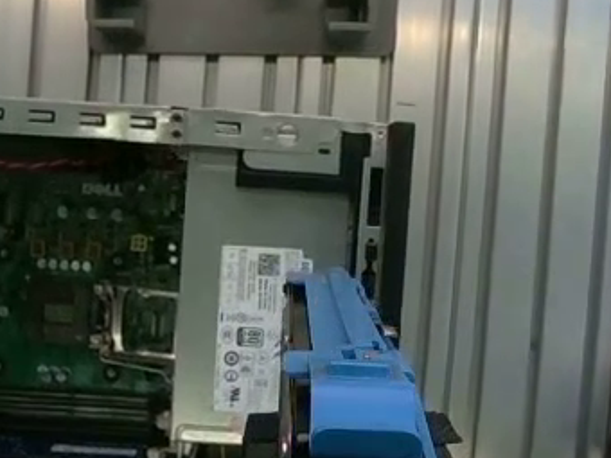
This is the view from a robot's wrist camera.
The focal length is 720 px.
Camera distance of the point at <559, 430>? 51.3 centimeters
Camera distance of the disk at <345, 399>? 12.7 centimeters
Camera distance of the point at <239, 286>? 33.3 centimeters
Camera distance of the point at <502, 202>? 49.7 centimeters
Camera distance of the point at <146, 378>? 47.6 centimeters
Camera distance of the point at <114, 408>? 47.4 centimeters
